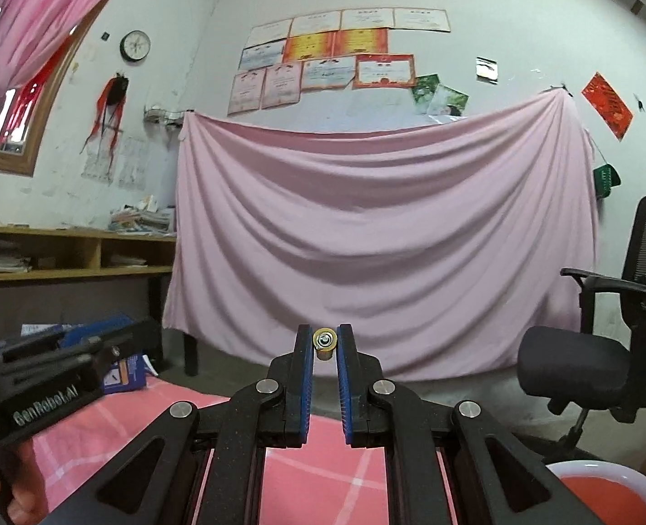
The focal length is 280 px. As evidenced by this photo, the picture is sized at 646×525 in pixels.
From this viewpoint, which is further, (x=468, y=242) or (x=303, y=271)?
(x=303, y=271)

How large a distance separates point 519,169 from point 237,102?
1.30 m

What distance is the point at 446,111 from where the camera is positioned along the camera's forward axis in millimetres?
928

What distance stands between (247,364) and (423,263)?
0.87 m

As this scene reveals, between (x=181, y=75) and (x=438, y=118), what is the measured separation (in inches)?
57.41

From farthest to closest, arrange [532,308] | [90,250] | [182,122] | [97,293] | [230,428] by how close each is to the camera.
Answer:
[182,122] → [97,293] → [532,308] → [90,250] → [230,428]

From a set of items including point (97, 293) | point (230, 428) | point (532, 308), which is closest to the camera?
point (230, 428)

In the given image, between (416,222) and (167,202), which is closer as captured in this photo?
(416,222)

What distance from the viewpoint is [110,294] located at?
3.453 feet

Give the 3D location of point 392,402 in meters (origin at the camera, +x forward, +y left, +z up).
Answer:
(0.072, -0.020, -0.041)

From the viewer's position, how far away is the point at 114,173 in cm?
100.1

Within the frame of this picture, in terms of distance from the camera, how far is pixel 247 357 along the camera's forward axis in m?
1.06

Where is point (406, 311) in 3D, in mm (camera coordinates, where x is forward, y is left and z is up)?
(937, -291, -170)

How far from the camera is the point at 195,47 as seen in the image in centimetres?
126.2

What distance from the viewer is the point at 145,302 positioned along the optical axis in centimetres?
127.6

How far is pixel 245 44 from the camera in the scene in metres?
1.19

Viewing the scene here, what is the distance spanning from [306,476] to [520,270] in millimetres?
953

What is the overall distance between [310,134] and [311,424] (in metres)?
1.01

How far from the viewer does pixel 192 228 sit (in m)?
1.11

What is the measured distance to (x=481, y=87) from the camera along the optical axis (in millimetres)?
874

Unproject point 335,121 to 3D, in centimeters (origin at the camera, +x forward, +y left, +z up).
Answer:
(106.0, -5.1, 58.7)

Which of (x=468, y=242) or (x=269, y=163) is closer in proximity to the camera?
(x=468, y=242)

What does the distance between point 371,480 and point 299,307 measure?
82.5 cm
